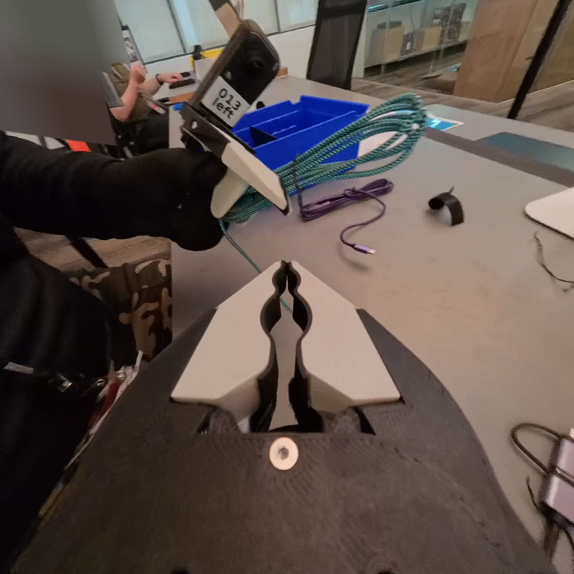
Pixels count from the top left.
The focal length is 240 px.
depth to the spot at 263,2 (centimeters) = 361.8
the spot at 330,407 depth estimate (centimeters) = 6.9
the spot at 35,294 depth (centimeters) = 20.6
